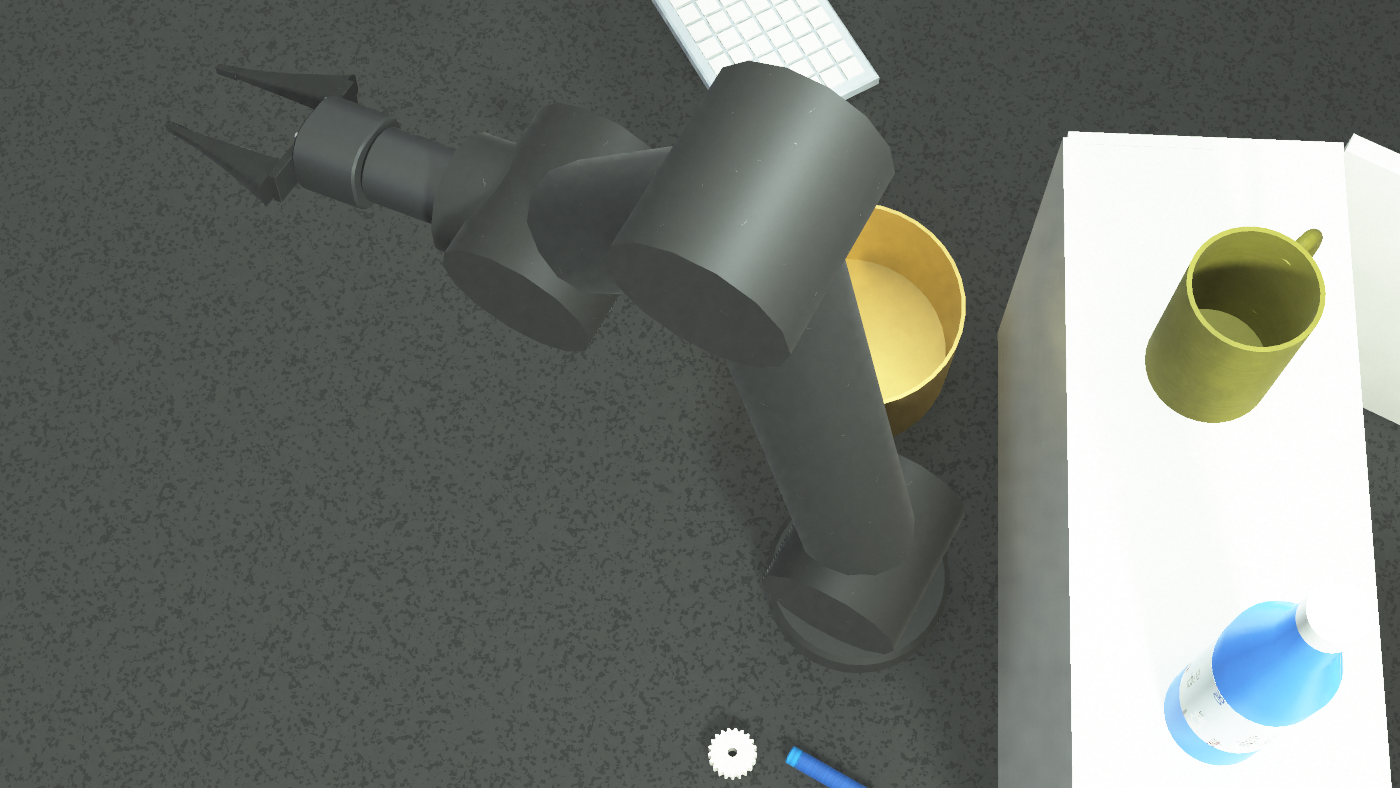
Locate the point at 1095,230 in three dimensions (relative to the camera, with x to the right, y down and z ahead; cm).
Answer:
(25.0, -10.3, 116.5)

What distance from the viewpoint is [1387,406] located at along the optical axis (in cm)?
143.6

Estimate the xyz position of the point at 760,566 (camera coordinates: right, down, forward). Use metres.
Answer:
(0.047, 0.133, 1.423)

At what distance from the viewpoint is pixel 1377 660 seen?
1063mm

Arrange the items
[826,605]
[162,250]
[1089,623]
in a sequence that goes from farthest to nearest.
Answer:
[162,250], [826,605], [1089,623]

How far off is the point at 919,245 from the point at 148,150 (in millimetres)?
658

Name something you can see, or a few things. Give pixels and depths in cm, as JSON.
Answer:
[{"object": "bottle", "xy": [1265, 673], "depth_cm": 89.8}, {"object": "gear", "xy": [727, 761], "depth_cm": 135.6}]

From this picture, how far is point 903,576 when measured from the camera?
1272 mm

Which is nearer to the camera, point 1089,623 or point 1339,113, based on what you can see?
point 1089,623

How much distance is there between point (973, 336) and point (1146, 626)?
455 mm

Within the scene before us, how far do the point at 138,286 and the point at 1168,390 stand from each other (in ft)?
2.806

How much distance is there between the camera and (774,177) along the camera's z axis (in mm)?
879

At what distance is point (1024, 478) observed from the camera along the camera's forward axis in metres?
1.294

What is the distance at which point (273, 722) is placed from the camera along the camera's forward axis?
4.551ft

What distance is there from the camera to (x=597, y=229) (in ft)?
3.284

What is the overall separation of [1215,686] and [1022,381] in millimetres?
416

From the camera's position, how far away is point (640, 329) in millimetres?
1497

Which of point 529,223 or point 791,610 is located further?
point 791,610
